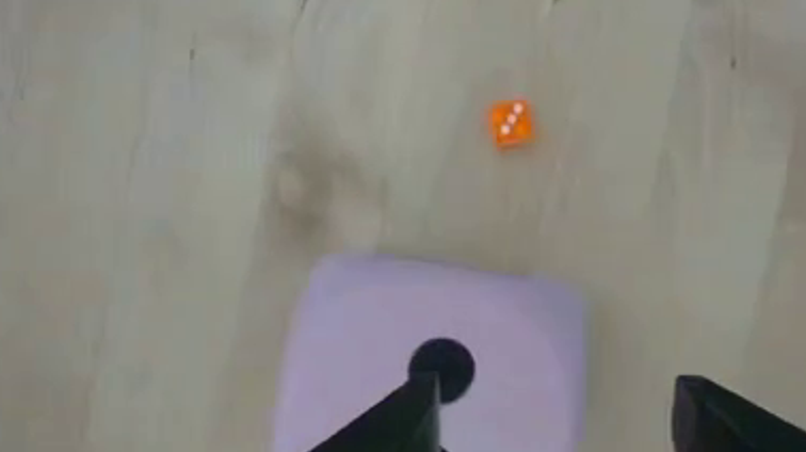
Q1. Current distance from fingertips to the pale pink die at x=512, y=408 in mm? No need to be exact. Answer in JSON.
A1. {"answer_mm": 165}

